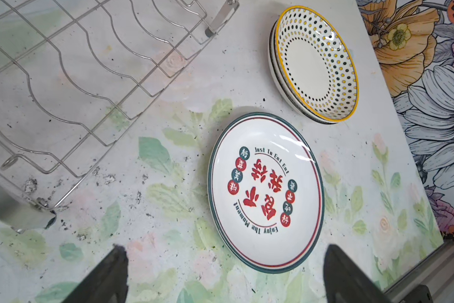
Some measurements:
Question: What side-to-side motion aligns the claw with the plate at [266, 187]? Roughly is fine.
Answer: 53 mm to the right.

Question: How far ahead along the tool axis is the plate at [266, 187] from the TCP? Roughly is fine.
Answer: 224 mm.

